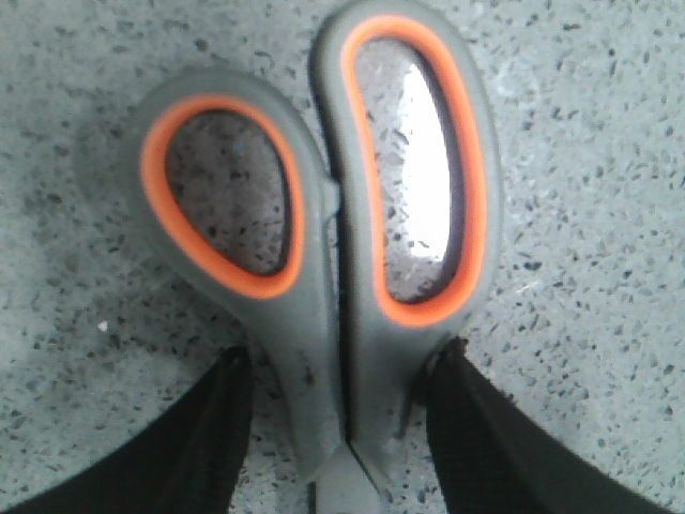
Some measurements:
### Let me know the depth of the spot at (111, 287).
0.12 m, roughly.

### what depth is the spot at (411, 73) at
The camera is 0.12 m from the spot at (411, 73).

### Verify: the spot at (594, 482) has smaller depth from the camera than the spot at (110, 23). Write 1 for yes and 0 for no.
1

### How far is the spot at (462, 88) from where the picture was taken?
Roughly 0.11 m from the viewpoint.

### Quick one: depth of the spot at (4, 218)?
The spot at (4, 218) sits about 0.12 m away.

